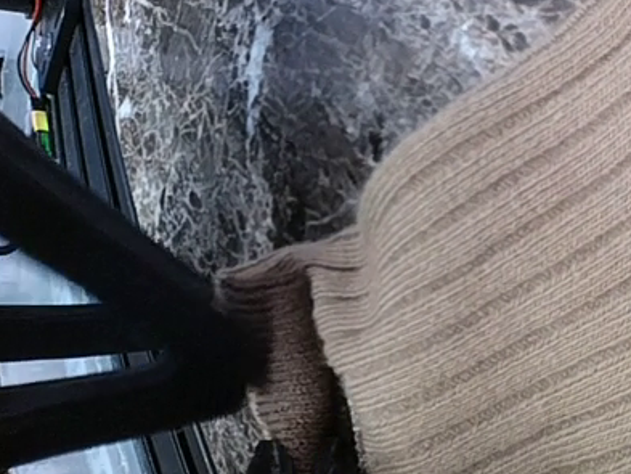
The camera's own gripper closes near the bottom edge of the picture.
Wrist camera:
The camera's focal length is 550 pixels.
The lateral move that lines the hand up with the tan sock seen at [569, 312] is 1.2 in to the right.
